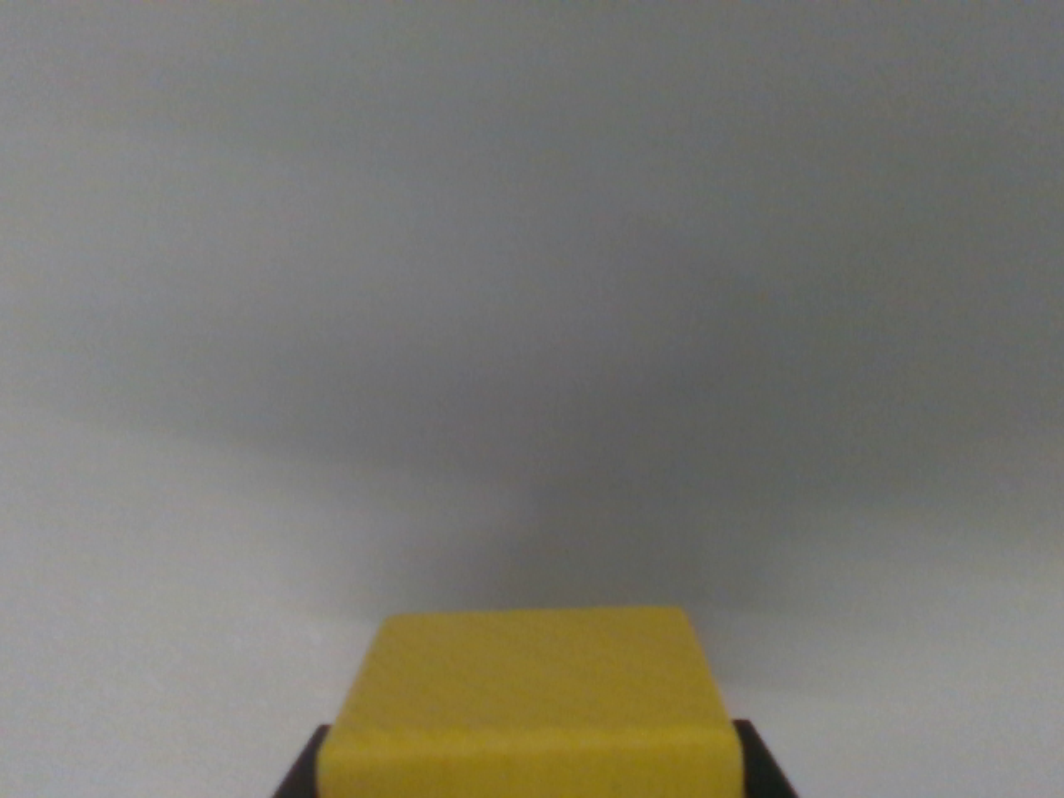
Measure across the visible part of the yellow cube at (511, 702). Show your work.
Actual size ≈ 4.3 cm
Endpoints: (346, 702), (720, 702)
Apparent size = 720 - 346 = 374 px
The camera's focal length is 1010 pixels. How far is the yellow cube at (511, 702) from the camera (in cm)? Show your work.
Depth = focal length × actual size / apparent size = 1010 × 4.3 / 374 = 11.6 cm
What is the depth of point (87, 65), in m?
0.169
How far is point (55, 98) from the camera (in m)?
0.169
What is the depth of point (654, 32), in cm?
16.9
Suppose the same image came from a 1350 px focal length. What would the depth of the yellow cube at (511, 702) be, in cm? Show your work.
Depth = focal length × actual size / apparent size = 1350 × 4.3 / 374 = 15.5 cm
